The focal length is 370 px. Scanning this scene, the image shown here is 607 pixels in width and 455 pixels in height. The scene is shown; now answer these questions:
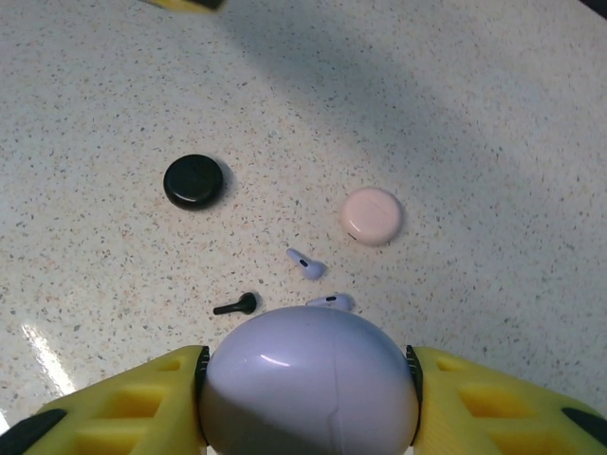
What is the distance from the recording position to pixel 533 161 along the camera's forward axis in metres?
0.356

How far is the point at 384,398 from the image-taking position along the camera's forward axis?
0.231ft

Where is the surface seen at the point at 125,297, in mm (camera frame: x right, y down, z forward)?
(-135, 50, 278)

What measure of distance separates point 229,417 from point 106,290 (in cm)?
25.0

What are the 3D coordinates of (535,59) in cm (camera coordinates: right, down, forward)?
(25.5, -19.1, 40.6)

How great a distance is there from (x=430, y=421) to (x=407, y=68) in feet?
1.279

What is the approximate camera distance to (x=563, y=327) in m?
0.298

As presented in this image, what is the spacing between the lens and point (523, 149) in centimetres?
36.0

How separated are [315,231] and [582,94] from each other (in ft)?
1.097

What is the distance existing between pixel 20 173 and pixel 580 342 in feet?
1.574

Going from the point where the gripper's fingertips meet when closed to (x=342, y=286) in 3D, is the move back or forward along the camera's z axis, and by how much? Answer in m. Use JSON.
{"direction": "forward", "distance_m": 0.202}

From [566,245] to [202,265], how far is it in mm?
314

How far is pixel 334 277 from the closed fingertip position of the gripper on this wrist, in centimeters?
20.6

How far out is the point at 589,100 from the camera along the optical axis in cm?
39.1

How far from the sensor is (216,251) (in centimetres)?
29.7

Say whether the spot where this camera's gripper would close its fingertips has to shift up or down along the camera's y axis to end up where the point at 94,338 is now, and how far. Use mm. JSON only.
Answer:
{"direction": "down", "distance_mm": 43}

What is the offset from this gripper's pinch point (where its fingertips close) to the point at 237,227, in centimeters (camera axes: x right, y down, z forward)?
(-5.7, -3.7, 21.3)

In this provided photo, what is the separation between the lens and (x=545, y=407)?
0.201ft

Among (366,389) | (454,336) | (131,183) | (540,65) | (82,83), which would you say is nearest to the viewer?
(366,389)

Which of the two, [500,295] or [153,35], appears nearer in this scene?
[500,295]

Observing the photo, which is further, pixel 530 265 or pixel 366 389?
pixel 530 265

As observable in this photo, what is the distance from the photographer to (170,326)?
0.274m

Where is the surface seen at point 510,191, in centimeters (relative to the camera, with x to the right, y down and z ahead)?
(19.0, -3.6, 34.1)

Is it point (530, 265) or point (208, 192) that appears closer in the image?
point (208, 192)

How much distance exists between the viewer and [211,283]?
0.944 ft

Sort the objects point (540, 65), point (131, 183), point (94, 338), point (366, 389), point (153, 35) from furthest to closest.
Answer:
point (540, 65) > point (153, 35) > point (131, 183) > point (94, 338) > point (366, 389)

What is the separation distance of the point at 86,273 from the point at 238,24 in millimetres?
290
